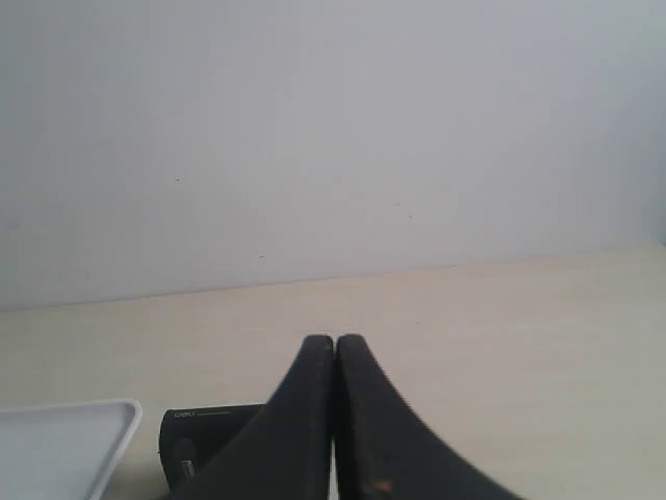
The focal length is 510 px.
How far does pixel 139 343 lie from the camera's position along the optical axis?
2.037 ft

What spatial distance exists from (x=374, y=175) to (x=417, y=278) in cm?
15.3

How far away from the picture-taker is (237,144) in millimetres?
666

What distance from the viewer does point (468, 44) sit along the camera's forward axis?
61.5 centimetres

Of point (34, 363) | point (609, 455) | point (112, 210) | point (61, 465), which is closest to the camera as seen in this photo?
point (609, 455)

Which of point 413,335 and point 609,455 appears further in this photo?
point 413,335

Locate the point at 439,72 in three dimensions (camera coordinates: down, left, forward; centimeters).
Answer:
(-19.1, -13.1, 62.7)

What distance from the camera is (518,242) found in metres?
0.70

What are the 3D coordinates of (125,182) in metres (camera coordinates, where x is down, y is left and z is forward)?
(-0.062, 0.276, 0.690)

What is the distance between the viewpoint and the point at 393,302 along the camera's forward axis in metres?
0.64

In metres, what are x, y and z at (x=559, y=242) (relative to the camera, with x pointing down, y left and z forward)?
(0.017, -0.309, 0.701)

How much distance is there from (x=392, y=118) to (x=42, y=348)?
521 millimetres

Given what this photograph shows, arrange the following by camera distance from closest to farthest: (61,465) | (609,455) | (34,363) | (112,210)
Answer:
(609,455), (61,465), (34,363), (112,210)

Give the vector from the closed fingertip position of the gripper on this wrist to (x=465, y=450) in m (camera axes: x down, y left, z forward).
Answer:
(0.137, -0.102, 0.279)

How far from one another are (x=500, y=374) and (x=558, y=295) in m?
0.18

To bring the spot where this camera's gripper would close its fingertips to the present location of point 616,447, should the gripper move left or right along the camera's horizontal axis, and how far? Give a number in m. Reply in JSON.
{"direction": "right", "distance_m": 0.210}

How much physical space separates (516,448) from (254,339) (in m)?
0.31

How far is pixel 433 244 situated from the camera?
70.8 cm

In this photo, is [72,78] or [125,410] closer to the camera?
[125,410]

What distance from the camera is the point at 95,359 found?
0.60 meters

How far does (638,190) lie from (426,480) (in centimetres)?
72.5

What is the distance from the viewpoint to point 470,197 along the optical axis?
0.68 m

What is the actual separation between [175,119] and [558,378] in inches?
20.65

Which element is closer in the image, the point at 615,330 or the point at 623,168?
the point at 615,330

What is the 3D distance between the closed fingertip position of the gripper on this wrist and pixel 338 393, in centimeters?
2.1

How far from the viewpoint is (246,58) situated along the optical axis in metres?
0.63

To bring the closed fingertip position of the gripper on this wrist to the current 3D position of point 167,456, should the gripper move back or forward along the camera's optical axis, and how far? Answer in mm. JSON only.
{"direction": "forward", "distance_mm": 229}
